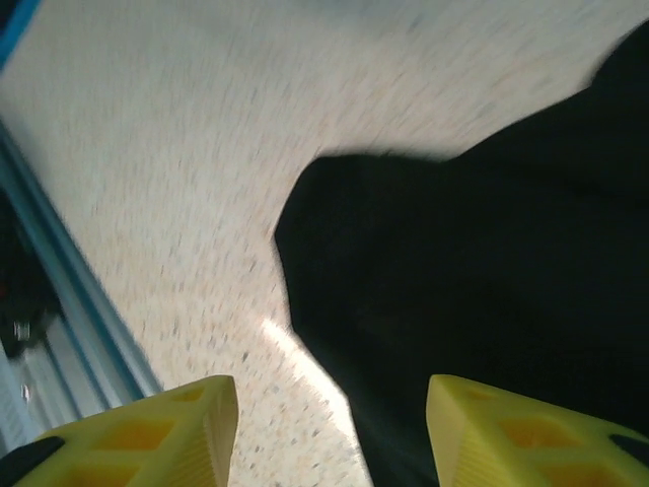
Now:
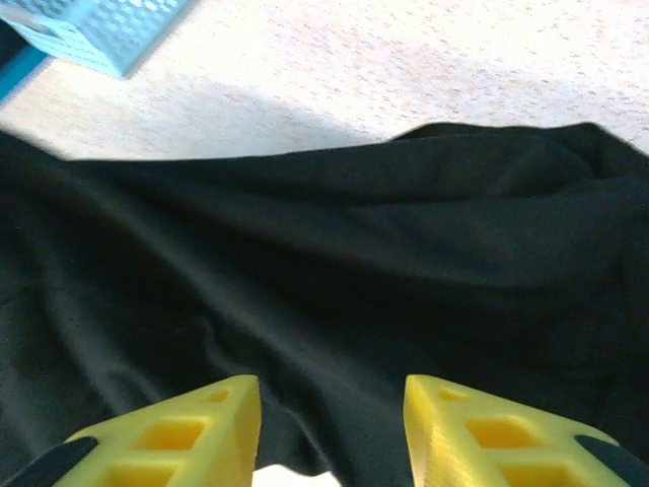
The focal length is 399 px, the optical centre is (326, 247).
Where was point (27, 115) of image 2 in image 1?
out of view
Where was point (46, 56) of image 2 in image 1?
out of view
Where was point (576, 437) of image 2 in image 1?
on the gripper
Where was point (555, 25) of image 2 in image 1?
out of view
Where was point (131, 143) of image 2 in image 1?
out of view
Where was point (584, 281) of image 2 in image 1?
out of view
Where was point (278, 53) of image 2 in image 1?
out of view
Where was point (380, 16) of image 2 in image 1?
out of view
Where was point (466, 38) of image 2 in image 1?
out of view
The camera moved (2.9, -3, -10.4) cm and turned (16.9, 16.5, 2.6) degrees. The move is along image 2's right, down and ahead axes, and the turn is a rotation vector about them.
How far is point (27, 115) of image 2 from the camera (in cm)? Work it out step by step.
Same point in image 1: out of view, so can't triangulate
Depth by eye ≈ 51.0 cm
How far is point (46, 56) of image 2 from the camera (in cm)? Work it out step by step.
Same point in image 1: out of view, so can't triangulate
Depth by eye ≈ 56.8 cm
